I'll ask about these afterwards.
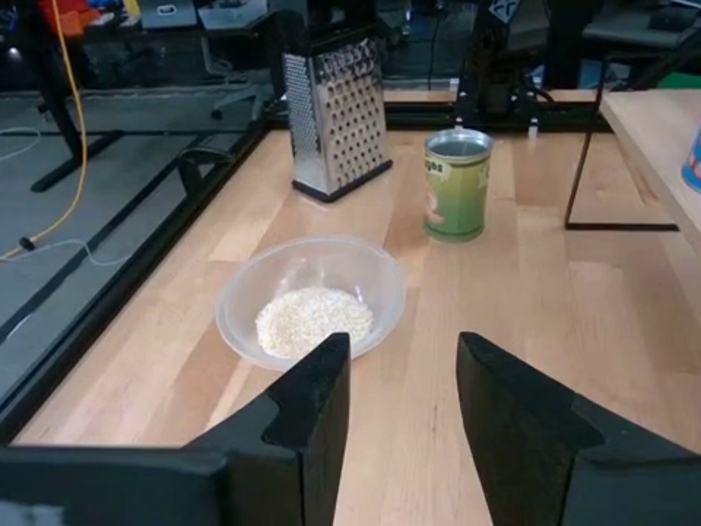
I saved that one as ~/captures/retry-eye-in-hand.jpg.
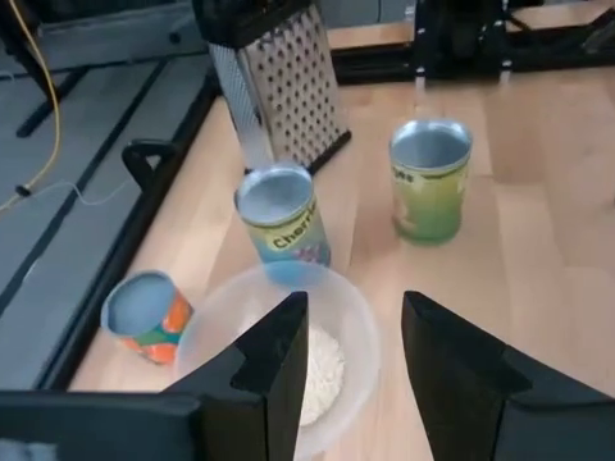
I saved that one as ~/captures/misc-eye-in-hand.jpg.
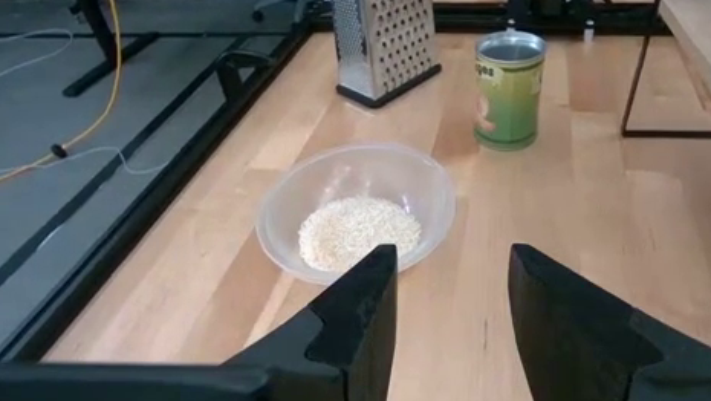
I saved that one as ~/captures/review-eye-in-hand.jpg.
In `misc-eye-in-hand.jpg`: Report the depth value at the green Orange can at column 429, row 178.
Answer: Roughly 0.329 meters from the viewpoint.
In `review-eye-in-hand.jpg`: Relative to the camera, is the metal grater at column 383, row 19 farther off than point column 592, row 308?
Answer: yes
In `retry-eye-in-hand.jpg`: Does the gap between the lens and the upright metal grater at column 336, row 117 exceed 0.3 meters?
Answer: yes
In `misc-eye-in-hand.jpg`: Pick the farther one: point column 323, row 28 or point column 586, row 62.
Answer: That's point column 586, row 62.
